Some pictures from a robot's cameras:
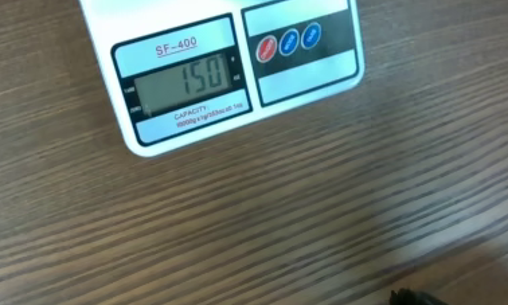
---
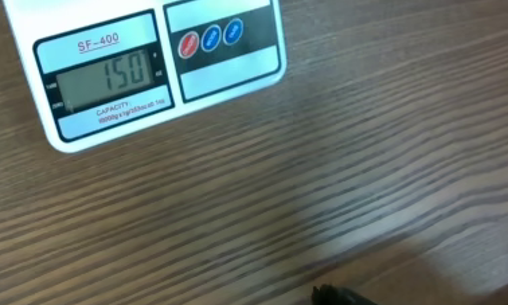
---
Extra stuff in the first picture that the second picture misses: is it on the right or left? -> left
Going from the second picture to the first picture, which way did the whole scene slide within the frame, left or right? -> right
